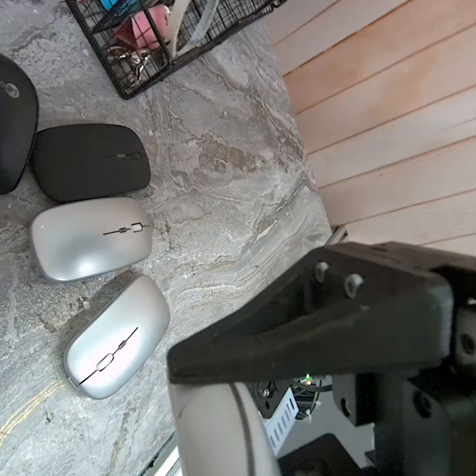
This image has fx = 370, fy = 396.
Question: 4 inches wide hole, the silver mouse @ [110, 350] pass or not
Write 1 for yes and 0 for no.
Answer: 1

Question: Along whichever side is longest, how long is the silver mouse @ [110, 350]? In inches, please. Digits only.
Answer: 4.1

